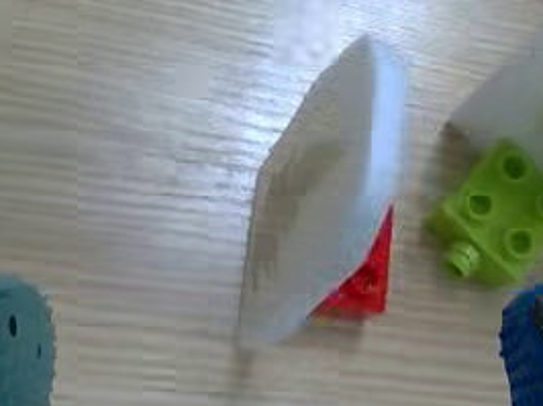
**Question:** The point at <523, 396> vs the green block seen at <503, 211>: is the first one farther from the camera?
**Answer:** No.

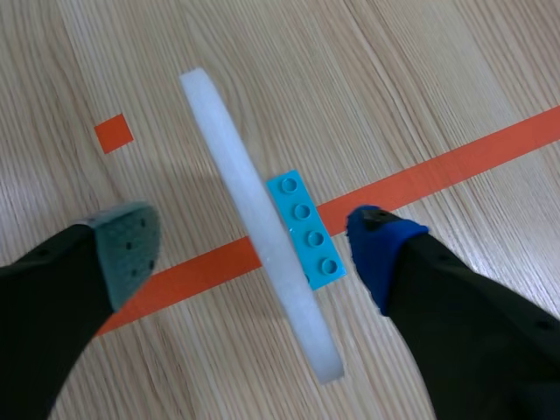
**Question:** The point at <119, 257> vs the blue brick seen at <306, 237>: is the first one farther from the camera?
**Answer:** No.

